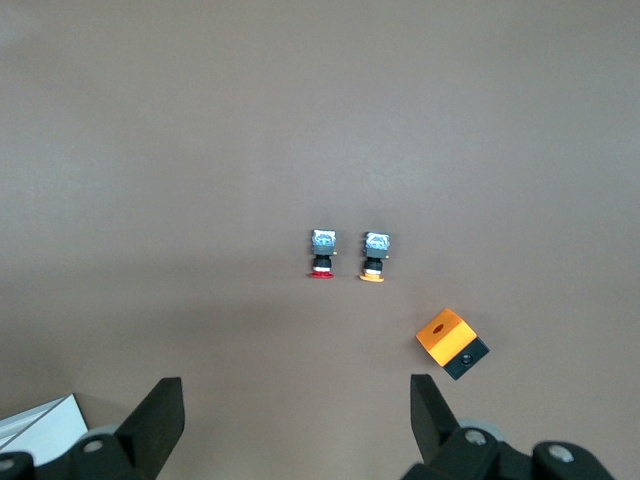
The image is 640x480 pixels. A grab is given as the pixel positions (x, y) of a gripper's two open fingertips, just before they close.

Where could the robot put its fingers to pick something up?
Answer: [[431, 363], [474, 325]]

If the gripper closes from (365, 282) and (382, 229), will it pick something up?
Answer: Yes

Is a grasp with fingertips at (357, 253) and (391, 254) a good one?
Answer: Yes

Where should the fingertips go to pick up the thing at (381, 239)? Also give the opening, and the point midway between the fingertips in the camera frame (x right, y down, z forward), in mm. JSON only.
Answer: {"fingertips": [[357, 254], [390, 257]], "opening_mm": 53, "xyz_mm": [83, 23, 629]}

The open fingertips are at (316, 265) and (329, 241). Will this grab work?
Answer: No

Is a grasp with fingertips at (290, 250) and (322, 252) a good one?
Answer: No

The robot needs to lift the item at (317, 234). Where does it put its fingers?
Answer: [[307, 252], [338, 253]]

